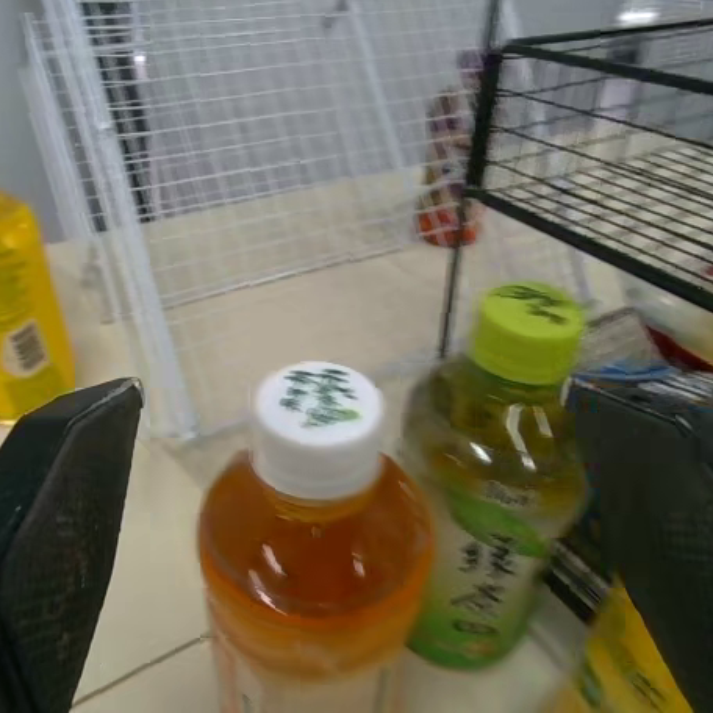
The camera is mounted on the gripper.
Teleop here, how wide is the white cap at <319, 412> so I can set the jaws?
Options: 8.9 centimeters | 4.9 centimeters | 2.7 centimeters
2.7 centimeters
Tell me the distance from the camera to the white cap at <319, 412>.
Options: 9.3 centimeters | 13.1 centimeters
13.1 centimeters
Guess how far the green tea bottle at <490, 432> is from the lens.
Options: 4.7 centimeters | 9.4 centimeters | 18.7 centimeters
18.7 centimeters
